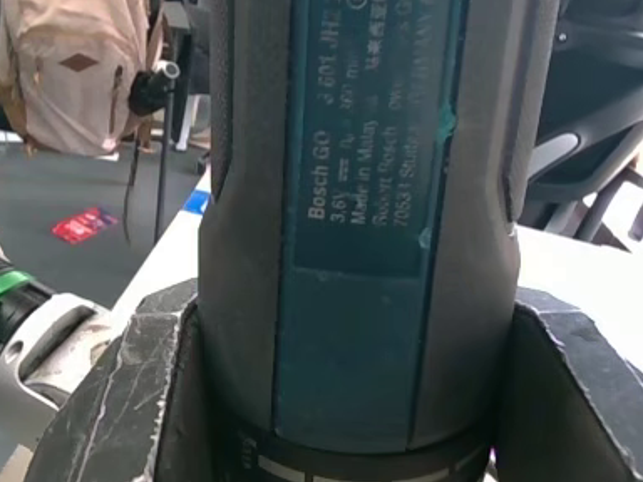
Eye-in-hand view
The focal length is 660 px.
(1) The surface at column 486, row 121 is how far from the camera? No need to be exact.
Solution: 0.06 metres
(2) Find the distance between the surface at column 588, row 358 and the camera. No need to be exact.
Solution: 0.07 metres
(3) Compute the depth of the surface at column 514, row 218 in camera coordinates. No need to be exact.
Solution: 0.07 metres
